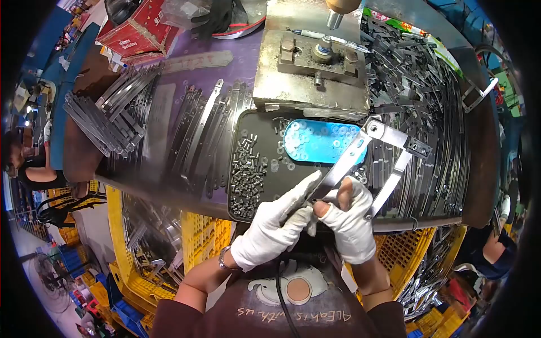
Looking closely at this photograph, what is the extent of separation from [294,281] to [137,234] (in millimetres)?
663

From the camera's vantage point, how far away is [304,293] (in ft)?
0.691

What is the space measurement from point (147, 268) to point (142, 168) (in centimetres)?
62.0

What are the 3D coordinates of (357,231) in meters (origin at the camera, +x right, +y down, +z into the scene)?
(0.108, 0.080, 0.178)

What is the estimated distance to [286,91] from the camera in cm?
23.1

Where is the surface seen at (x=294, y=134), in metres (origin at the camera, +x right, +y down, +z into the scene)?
(0.045, -0.053, 0.288)

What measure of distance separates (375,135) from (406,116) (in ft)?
1.179

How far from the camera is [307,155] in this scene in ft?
0.952

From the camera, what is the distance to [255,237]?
0.205 metres

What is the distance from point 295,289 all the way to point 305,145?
24.2 centimetres

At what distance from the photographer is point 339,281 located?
0.860 ft

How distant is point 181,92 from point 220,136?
0.557 ft

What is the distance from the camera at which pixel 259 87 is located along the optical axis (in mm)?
234

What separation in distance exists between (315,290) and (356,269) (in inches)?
3.73

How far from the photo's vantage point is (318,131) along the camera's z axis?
28.8 centimetres

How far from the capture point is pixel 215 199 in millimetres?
375

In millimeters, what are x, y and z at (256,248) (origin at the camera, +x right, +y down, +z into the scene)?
(-14, 107, 203)

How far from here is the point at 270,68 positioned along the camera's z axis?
0.230m
